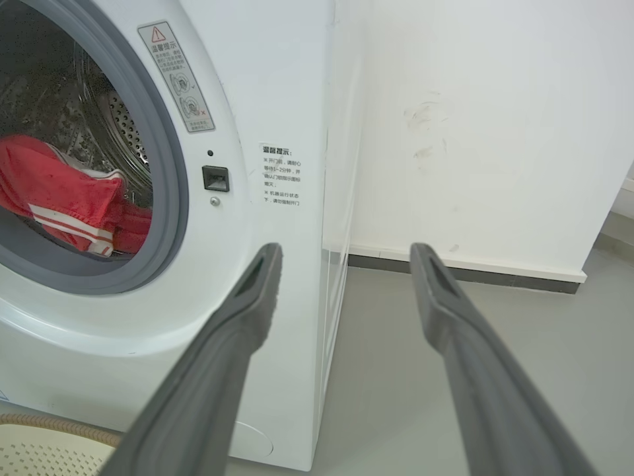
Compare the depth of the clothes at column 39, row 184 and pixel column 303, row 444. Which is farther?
pixel column 303, row 444
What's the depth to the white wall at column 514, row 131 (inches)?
28.3 inches
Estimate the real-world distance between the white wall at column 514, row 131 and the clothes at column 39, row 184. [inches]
33.8 inches
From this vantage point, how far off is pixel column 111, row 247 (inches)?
17.5 inches
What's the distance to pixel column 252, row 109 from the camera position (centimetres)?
23.8 centimetres
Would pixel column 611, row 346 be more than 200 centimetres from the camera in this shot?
no
